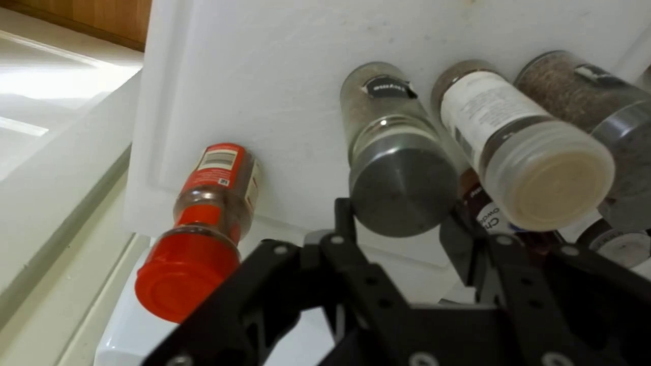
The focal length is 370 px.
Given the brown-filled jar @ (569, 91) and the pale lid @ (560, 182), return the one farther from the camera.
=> the brown-filled jar
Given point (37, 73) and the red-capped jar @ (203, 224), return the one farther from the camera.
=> point (37, 73)
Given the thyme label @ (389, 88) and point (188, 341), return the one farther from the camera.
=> the thyme label @ (389, 88)
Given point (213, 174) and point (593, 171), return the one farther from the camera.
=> point (213, 174)
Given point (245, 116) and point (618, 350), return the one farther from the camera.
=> point (245, 116)
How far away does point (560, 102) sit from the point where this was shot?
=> ~19.4 cm
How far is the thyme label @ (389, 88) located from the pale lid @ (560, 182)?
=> ~8.7 cm
